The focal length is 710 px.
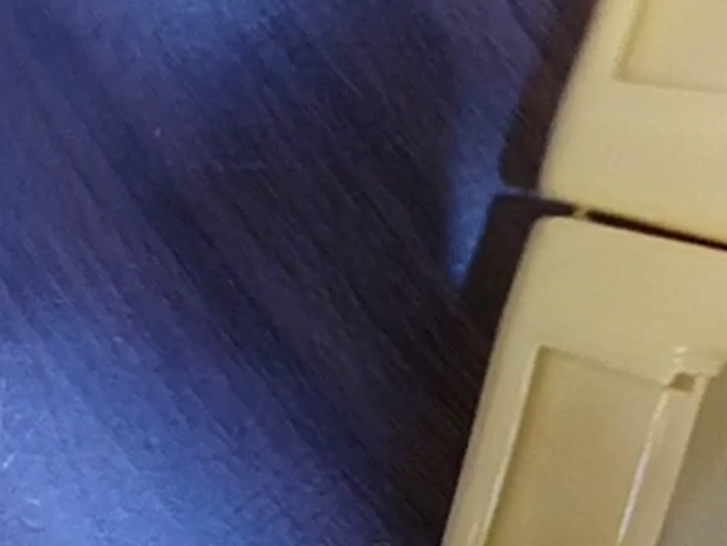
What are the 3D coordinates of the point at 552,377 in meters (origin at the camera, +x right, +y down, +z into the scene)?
(0.020, 0.011, 0.073)

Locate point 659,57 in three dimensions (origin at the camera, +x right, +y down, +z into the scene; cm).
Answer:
(3.2, -2.3, 7.0)

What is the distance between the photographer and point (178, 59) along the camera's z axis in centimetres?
11.6

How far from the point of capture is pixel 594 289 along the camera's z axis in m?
0.070

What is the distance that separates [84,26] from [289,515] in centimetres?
9.3

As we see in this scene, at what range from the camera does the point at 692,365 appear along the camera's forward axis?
0.064 m

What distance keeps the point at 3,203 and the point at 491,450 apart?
9.7 cm

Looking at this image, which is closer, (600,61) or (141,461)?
(600,61)

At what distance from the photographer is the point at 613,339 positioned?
69 mm

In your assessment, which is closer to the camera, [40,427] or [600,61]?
[600,61]

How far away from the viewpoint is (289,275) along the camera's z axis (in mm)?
117

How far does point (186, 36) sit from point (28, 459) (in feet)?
0.272

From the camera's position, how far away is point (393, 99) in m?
0.114

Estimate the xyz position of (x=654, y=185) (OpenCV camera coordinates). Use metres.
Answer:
(0.029, -0.009, 0.067)

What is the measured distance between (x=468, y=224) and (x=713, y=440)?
0.056 m

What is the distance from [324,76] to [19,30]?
0.060 metres

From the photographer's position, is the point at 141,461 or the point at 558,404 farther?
the point at 141,461

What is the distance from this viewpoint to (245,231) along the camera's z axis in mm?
117

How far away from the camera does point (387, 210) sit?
11.6 centimetres

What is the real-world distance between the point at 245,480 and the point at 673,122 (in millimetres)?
91

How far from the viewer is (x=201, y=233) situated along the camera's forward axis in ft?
0.387
